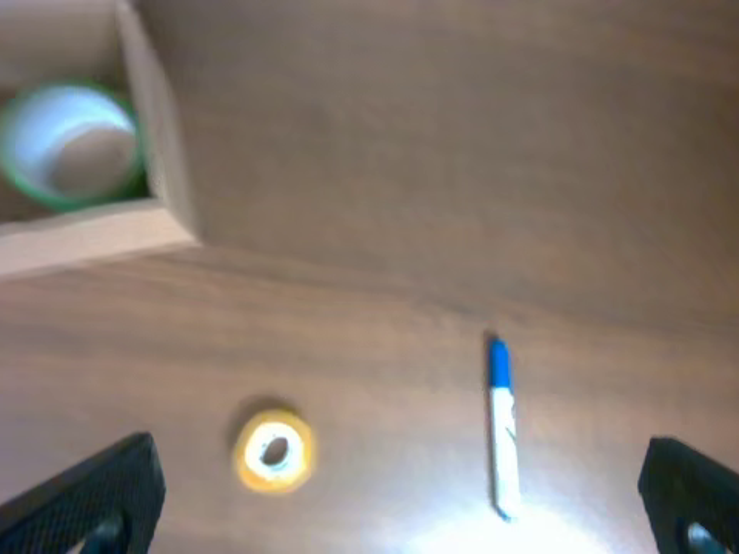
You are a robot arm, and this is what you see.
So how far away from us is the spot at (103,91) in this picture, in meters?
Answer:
approximately 0.373 meters
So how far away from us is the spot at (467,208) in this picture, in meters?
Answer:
approximately 0.437 meters
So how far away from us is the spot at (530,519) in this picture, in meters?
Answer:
approximately 0.397 meters
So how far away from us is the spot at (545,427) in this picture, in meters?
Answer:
approximately 0.412 meters
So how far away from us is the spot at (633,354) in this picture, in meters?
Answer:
approximately 0.434 meters
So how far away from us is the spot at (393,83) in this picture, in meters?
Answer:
approximately 0.449 meters
